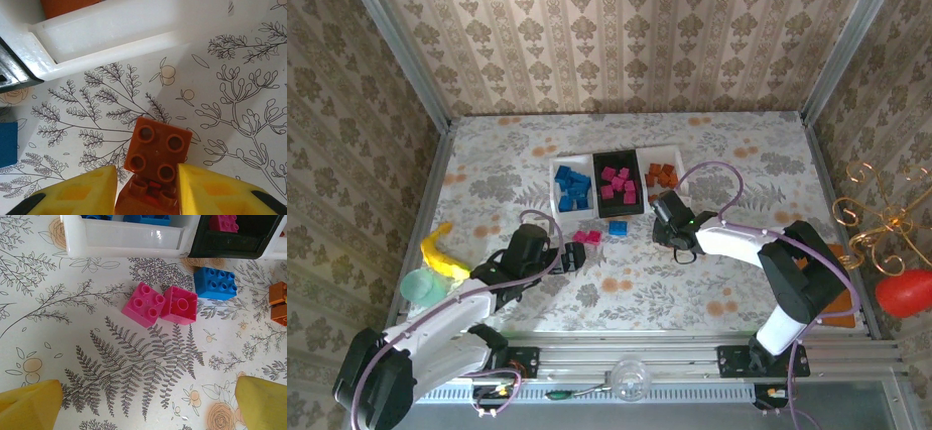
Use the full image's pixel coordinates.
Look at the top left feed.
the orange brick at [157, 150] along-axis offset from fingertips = 1.1 cm
